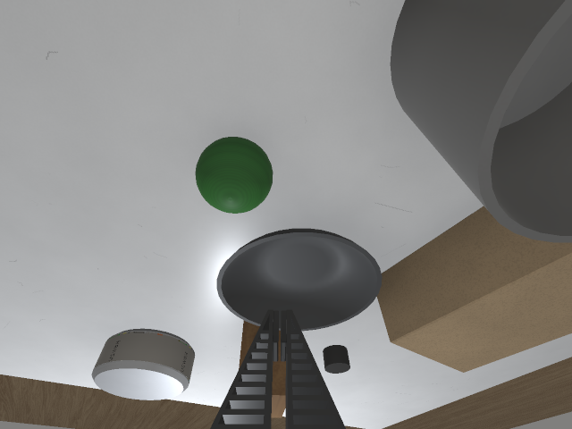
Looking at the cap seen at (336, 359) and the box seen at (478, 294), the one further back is the cap.
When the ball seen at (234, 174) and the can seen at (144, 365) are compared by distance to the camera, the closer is the ball.
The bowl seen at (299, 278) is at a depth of 21.8 centimeters.
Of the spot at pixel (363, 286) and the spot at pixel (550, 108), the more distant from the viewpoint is the spot at pixel (363, 286).
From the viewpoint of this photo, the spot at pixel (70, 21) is 11.4 centimeters away.
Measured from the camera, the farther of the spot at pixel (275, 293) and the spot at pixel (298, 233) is the spot at pixel (275, 293).
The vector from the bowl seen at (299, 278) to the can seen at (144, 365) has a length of 15.4 centimeters.
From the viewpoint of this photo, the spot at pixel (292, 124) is 14.4 centimeters away.
